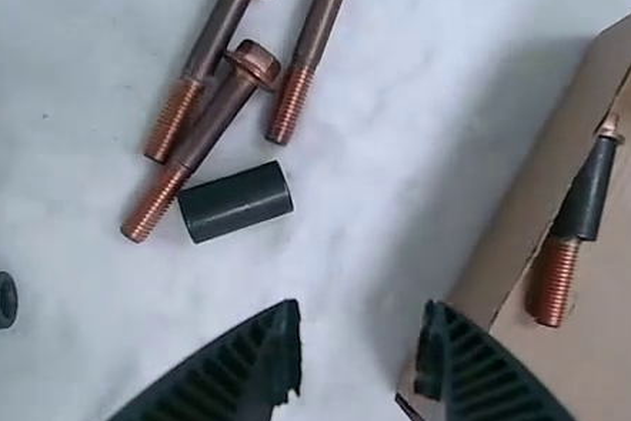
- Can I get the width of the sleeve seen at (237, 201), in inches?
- 0.7 in wide.
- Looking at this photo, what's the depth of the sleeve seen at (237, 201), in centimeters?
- That's 20.8 cm.
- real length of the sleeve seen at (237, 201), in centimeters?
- Around 3.5 cm, longest side.
